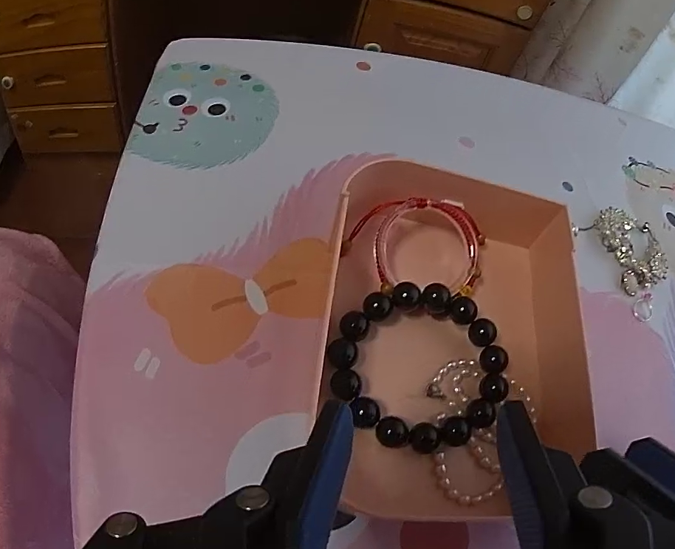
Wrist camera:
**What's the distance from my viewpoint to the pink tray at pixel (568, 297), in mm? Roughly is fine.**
221mm.

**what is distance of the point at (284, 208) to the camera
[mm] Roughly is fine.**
270mm.

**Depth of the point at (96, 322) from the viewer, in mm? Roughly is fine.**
214mm.

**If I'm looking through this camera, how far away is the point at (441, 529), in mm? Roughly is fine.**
186mm.

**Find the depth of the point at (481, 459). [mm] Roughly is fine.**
203mm.

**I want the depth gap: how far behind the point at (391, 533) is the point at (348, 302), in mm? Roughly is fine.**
53mm.

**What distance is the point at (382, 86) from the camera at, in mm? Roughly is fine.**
352mm.

